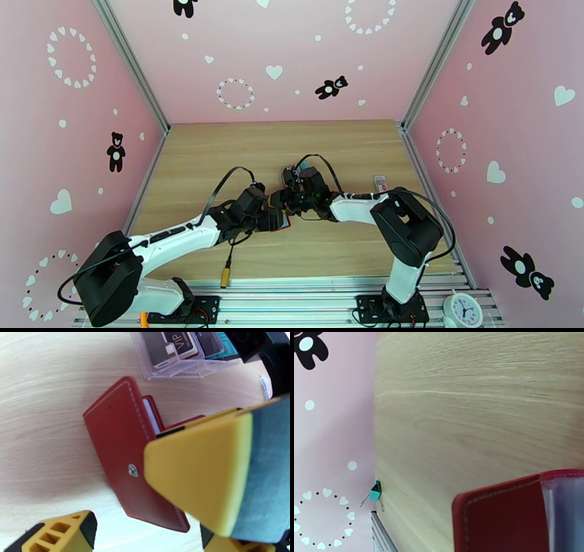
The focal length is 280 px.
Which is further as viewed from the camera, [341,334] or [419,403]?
[341,334]

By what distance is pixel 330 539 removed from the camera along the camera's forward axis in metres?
0.627

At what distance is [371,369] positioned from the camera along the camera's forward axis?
1.896 ft

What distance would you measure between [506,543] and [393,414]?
1.139ft

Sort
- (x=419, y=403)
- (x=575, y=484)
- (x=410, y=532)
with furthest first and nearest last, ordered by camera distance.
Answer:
1. (x=410, y=532)
2. (x=419, y=403)
3. (x=575, y=484)

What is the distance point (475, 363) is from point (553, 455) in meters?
0.102

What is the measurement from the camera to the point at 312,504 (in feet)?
1.937

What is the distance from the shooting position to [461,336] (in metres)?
0.226

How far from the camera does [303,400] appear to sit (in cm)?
53.9

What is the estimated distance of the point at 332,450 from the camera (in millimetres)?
586

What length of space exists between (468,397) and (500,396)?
41 mm

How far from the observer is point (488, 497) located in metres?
0.091

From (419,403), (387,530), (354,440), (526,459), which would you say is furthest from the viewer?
(354,440)

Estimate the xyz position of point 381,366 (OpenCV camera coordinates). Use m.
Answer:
(-0.105, -0.139, 0.483)

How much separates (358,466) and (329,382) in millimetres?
207

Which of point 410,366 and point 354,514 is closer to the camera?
point 410,366

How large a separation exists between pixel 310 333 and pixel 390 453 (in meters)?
0.337

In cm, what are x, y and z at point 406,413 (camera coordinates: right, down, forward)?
(-4.2, -3.9, 36.2)

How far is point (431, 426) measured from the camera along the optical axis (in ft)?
0.958

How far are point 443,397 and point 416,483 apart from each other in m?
0.129

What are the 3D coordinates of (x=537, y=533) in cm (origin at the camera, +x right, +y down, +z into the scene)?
(4.4, 4.0, 11.3)

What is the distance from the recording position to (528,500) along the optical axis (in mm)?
109

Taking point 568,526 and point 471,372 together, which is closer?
point 568,526
